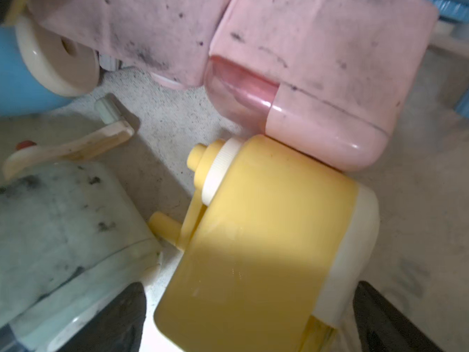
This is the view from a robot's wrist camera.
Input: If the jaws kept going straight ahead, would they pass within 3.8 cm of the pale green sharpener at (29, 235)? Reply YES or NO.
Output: NO.
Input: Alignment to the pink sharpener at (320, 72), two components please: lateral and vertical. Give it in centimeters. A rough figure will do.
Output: Right: 2 cm; up: 8 cm.
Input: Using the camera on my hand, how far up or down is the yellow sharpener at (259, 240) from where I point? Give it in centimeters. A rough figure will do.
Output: Up: 3 cm.
